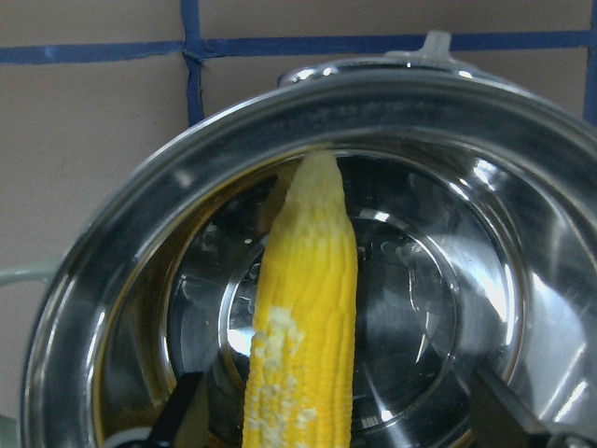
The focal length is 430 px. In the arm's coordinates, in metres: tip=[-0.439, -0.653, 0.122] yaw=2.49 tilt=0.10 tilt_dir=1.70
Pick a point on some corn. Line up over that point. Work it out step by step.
Corn: at (299, 385)
Where the gripper would land: (324, 345)
Error right in the picture ≈ -0.011 m
Error up in the picture ≈ -0.017 m
Picture right, in the arm's axes = (cos(yaw), sin(yaw)) = (cos(2.49), sin(2.49)) = (-0.795, 0.606)
Picture up, in the arm's axes = (-sin(yaw), cos(yaw)) = (-0.606, -0.795)
Move = error right * picture right + error up * picture up = -0.011 * (-0.795, 0.606) + (-0.017) * (-0.606, -0.795) = (0.019, 0.007) m
New position = tip + move = (-0.439, -0.653) + (0.019, 0.007) = (-0.420, -0.646) m
Length of the move = sqrt(0.019^2 + 0.007^2) = 0.02025 m
Lined up before the move (within 0.02 m)? 0.02025 >= 0.02, so no
